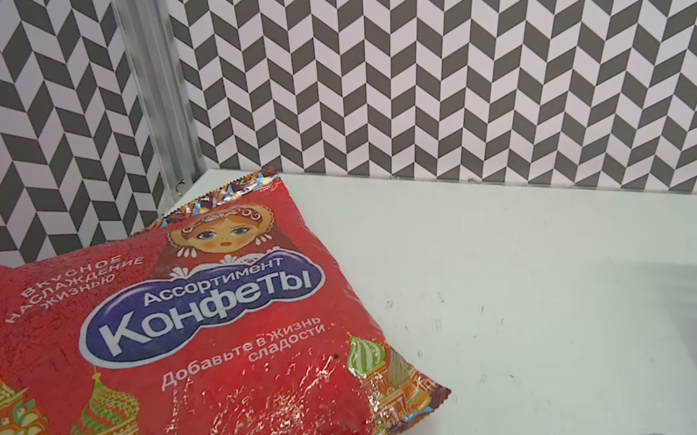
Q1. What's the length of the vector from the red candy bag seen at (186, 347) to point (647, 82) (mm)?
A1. approx 439 millimetres

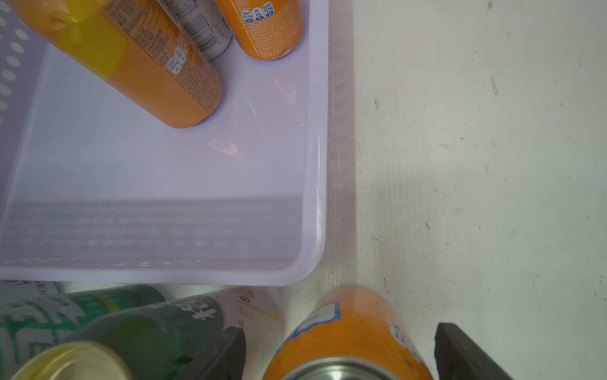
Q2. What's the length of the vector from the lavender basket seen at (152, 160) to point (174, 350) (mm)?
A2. approx 186 millimetres

